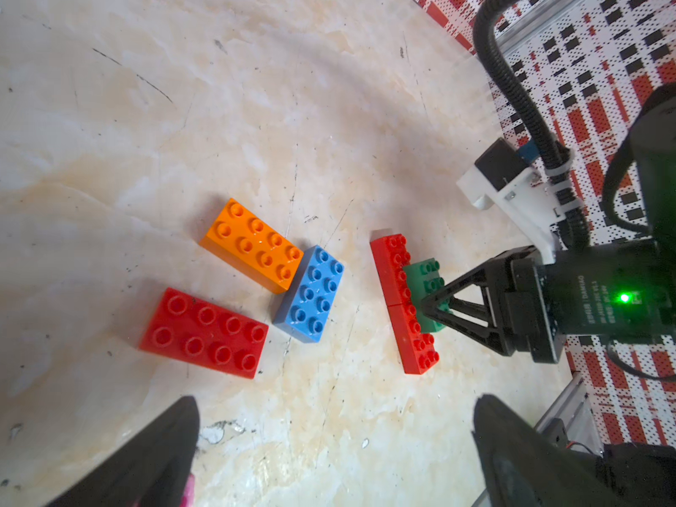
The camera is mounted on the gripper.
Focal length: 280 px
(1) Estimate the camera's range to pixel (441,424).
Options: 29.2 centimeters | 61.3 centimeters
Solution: 29.2 centimeters
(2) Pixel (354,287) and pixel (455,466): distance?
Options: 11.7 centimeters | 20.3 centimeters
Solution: 20.3 centimeters
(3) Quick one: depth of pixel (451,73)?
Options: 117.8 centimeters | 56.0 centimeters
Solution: 56.0 centimeters
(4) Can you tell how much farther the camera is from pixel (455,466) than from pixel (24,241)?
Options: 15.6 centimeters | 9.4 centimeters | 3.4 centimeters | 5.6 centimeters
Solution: 15.6 centimeters
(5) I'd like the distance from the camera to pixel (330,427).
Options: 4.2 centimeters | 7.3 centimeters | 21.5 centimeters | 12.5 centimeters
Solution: 21.5 centimeters
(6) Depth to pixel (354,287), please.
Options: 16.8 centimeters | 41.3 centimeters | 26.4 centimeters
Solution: 26.4 centimeters
